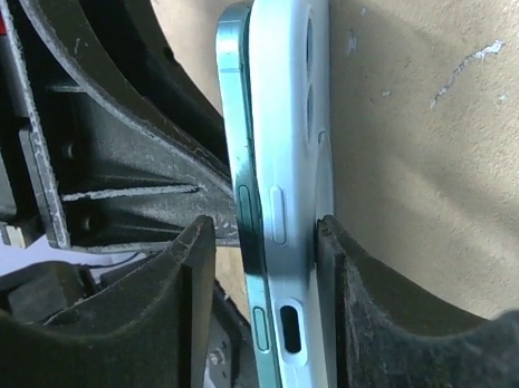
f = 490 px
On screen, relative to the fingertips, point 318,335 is lower.
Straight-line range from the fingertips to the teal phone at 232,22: 60 mm.
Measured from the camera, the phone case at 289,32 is 120 mm away.
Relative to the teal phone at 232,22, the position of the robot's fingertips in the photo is lower.
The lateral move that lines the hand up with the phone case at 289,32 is 6 mm to the right.
